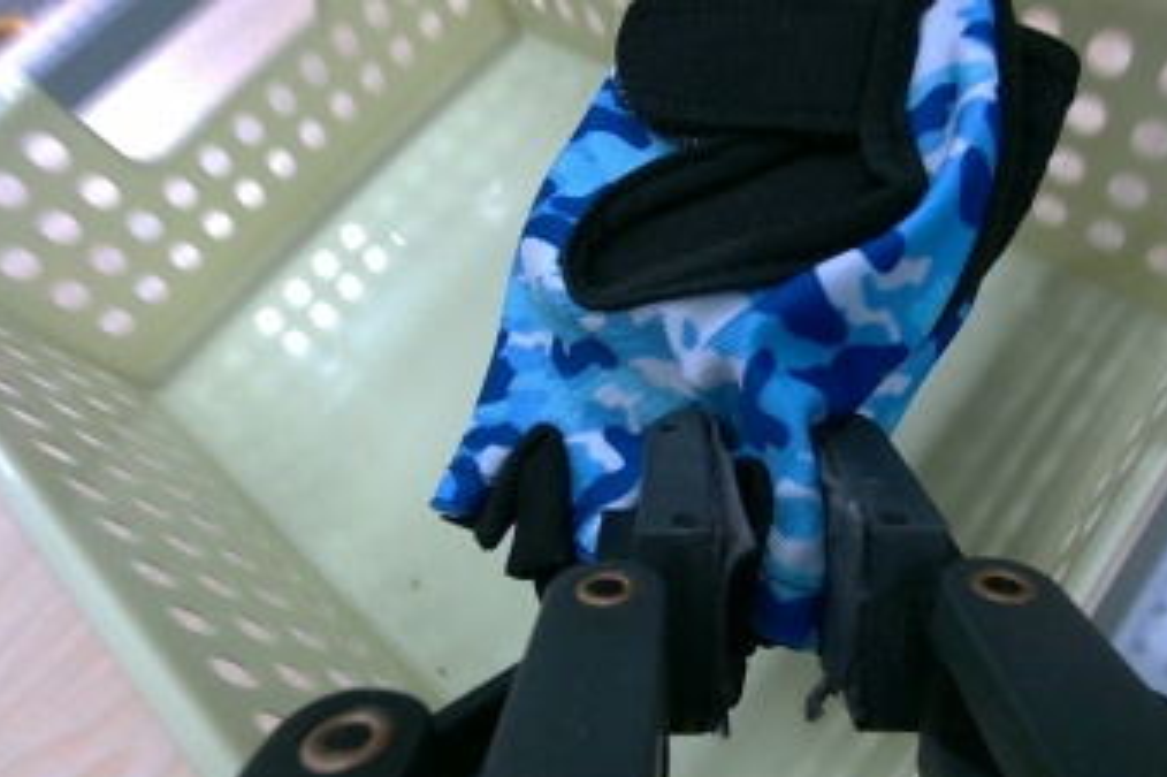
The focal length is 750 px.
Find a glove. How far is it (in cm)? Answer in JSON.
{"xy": [785, 195], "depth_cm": 9.2}
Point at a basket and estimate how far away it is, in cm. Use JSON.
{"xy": [233, 309], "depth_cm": 26.2}
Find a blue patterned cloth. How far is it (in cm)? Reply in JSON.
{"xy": [802, 353], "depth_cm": 8.7}
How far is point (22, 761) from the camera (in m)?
0.209
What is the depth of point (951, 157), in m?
0.080
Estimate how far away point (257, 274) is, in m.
0.265
